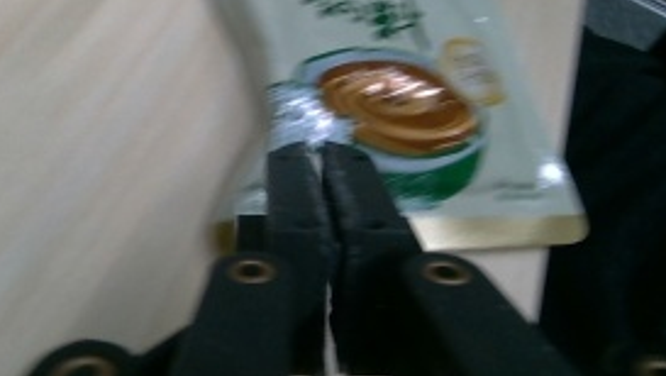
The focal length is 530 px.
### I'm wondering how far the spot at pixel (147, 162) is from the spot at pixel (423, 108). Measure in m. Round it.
0.09 meters.

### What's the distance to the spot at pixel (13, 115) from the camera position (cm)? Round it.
15 centimeters.

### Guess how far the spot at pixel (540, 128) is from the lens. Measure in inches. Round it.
8 inches.

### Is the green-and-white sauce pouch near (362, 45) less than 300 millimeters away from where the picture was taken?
Yes.

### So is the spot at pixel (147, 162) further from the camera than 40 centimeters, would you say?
No.

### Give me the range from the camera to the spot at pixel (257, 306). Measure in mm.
62 millimeters.

